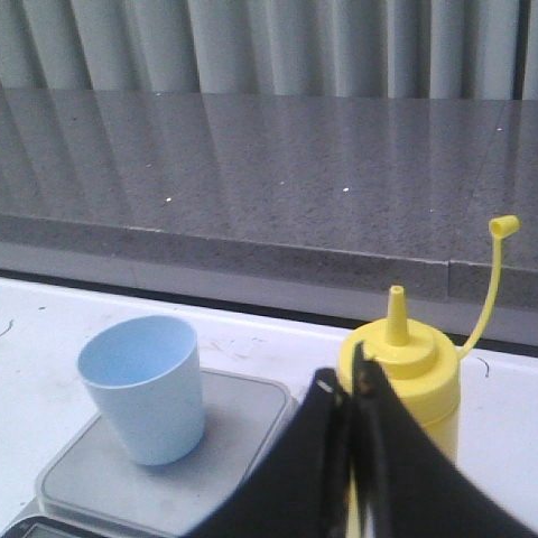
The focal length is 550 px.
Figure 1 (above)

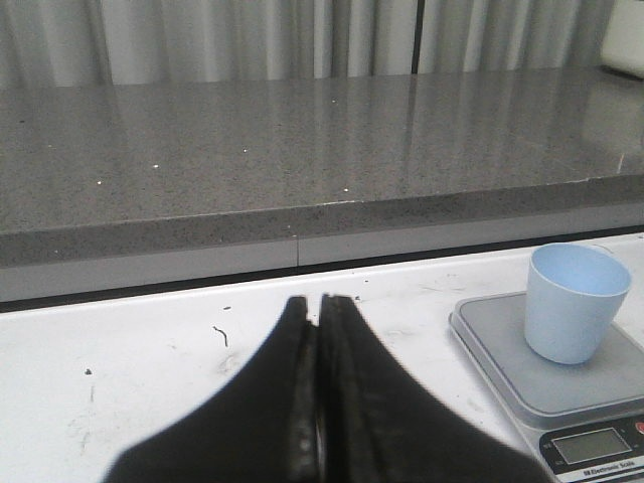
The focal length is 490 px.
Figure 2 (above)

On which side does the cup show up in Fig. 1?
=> left
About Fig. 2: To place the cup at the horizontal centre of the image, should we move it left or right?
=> left
